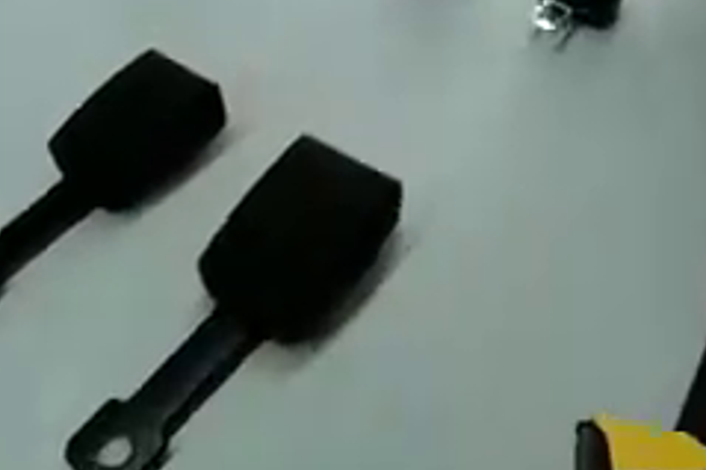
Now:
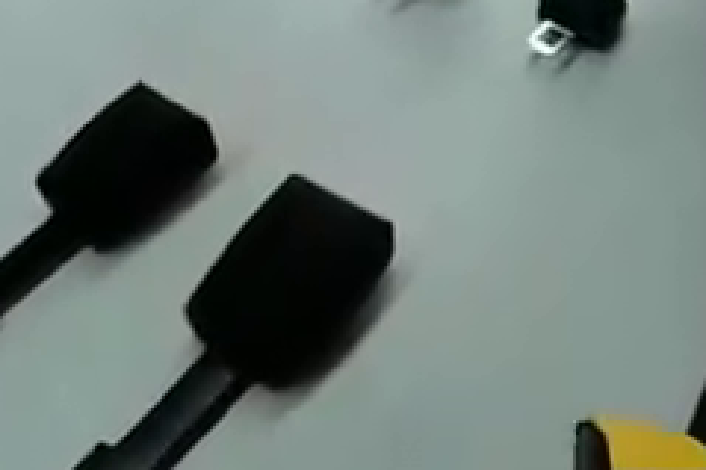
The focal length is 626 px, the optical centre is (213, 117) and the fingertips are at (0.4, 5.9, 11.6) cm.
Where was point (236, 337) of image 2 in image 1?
[247, 294]
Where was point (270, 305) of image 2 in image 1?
[280, 263]
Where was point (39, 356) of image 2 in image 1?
[50, 314]
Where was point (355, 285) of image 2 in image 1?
[365, 243]
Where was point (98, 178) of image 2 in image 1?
[109, 143]
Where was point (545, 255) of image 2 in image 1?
[546, 222]
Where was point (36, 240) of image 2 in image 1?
[47, 203]
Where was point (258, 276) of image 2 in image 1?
[268, 234]
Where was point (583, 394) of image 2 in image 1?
[581, 368]
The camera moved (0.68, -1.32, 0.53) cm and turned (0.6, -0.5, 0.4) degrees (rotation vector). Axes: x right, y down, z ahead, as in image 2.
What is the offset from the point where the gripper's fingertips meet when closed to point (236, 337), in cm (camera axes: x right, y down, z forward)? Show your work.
Same point in image 1: (247, 294)
Lens distortion: too large to triangulate
Estimated depth ≈ 21.1 cm
Right of the camera ≈ 0.8 cm
Down from the camera ≈ 7.8 cm
Offset = (right, down, depth) − fingertips = (0.8, 7.8, 21.1) − (0.4, 5.9, 11.6) = (0.4, 1.9, 9.5) cm
Between the fingers? no
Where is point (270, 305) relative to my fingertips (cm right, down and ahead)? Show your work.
Same point in image 1: (280, 263)
Lens distortion: too large to triangulate
Estimated depth ≈ 21.5 cm
Right of the camera ≈ 2.0 cm
Down from the camera ≈ 6.7 cm
Offset = (right, down, depth) − fingertips = (2.0, 6.7, 21.5) − (0.4, 5.9, 11.6) = (1.6, 0.8, 9.9) cm
Between the fingers? no
